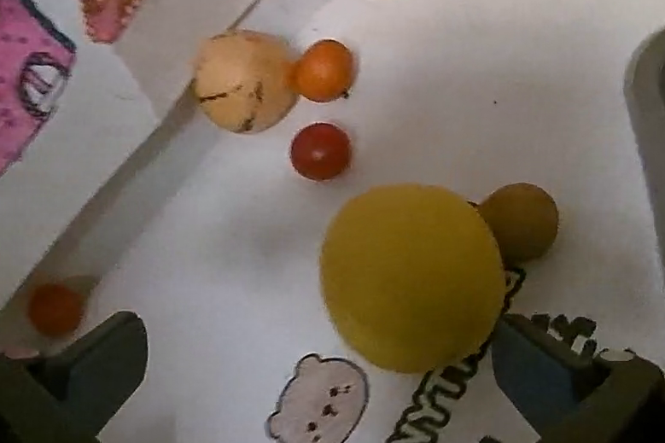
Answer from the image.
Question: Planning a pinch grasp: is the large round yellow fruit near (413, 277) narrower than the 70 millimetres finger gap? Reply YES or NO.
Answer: YES.

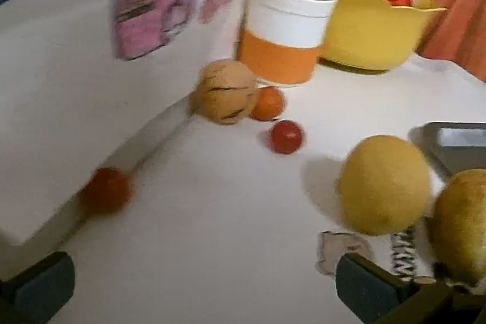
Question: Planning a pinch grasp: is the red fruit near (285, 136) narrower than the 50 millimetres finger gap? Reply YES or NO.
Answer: YES.

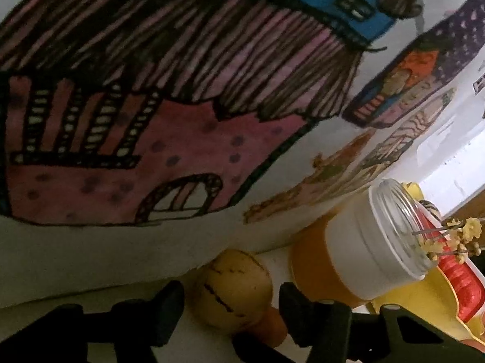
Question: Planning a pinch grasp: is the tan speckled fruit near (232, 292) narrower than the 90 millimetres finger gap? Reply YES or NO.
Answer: YES.

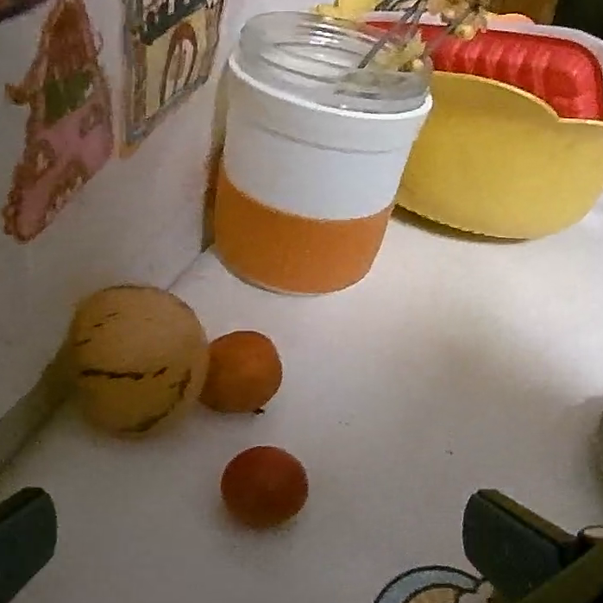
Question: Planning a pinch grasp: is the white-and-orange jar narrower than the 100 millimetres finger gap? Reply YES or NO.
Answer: YES.

